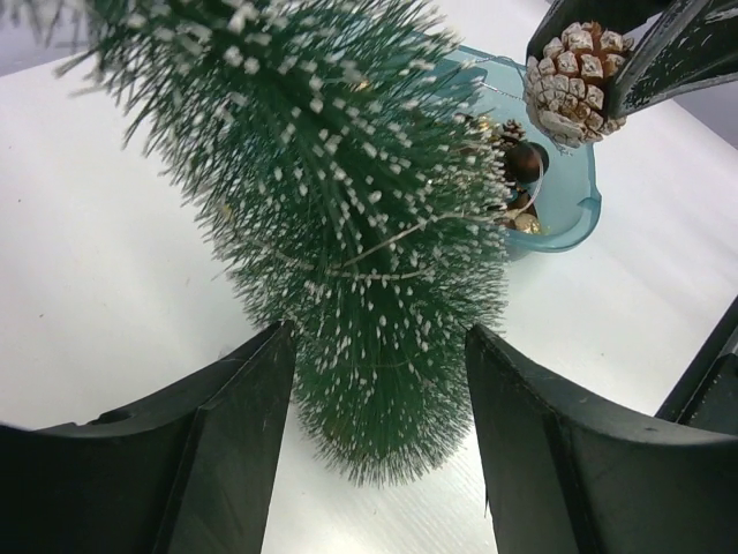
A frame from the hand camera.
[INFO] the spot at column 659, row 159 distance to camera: 62.3 cm
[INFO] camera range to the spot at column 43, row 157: 44.2 cm
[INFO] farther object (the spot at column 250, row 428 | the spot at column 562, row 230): the spot at column 562, row 230
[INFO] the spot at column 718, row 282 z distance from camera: 54.0 cm
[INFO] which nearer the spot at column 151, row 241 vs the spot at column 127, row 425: the spot at column 127, row 425
